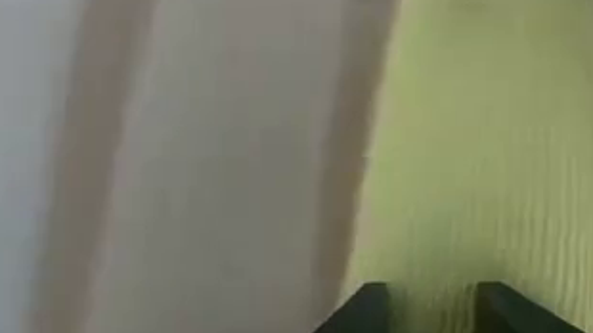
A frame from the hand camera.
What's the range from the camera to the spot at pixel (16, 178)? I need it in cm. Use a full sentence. The z-distance from the camera to the spot at pixel (16, 178) is 12.9 centimetres.
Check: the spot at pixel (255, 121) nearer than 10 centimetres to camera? No
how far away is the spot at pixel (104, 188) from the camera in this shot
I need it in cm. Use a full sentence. The camera sees the spot at pixel (104, 188) at a depth of 12.9 centimetres.
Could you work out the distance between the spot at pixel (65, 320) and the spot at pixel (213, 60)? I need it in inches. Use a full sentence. The spot at pixel (65, 320) and the spot at pixel (213, 60) sit about 2.4 inches from each other.
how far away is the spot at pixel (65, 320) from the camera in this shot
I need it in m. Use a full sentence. In this image, the depth of the spot at pixel (65, 320) is roughly 0.121 metres.
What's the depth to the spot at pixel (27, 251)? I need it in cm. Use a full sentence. The range from the camera to the spot at pixel (27, 251) is 12.5 centimetres.
